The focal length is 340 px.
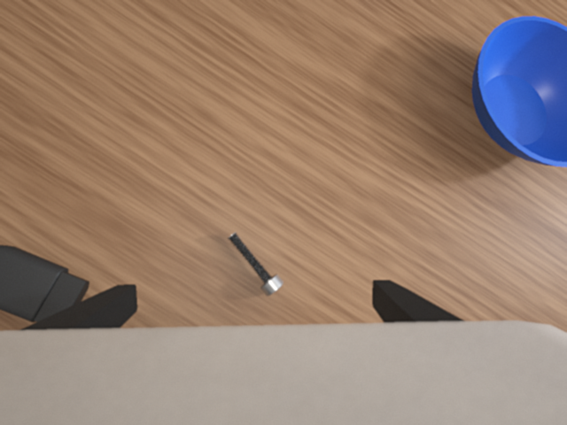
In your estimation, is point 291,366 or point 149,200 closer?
point 291,366

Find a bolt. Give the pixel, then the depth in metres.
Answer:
(259, 268), 0.175 metres

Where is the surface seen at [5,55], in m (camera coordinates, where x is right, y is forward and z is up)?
(-0.147, 0.178, 0.083)

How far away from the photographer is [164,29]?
19.8 cm

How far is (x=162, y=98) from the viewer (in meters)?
0.190

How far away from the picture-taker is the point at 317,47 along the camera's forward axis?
21.4 centimetres

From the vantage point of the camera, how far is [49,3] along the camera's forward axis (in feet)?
0.616

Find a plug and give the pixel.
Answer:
(36, 285)

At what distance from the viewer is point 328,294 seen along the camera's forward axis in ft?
0.613

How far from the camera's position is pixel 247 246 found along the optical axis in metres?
0.183

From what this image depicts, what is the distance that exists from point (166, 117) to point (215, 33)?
0.062 m

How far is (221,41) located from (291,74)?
1.80 inches

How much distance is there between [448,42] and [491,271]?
0.516 feet

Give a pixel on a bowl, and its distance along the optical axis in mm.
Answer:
(524, 88), 234 mm

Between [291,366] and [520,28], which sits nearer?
[291,366]

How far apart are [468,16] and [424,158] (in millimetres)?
118

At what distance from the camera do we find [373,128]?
21.1 centimetres

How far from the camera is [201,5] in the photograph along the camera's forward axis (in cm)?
20.5

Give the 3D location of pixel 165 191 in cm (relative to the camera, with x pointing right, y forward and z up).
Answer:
(-6.3, 18.1, 1.1)

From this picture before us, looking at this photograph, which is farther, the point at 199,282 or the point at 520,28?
the point at 520,28
